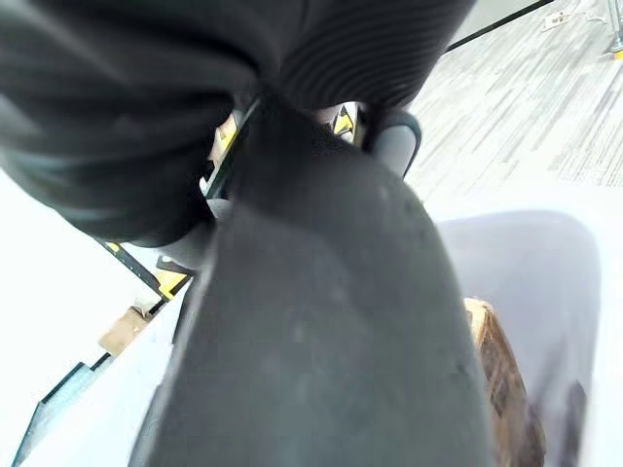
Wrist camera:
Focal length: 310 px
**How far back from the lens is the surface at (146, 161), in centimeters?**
around 6.4 centimeters

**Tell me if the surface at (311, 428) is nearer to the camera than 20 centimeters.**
yes

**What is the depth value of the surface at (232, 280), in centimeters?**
around 7.2 centimeters

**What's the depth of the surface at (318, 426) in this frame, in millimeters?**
around 62 millimeters

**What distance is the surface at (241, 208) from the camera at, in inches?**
around 3.1 inches

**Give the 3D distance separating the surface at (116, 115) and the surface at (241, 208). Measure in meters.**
around 0.033 meters

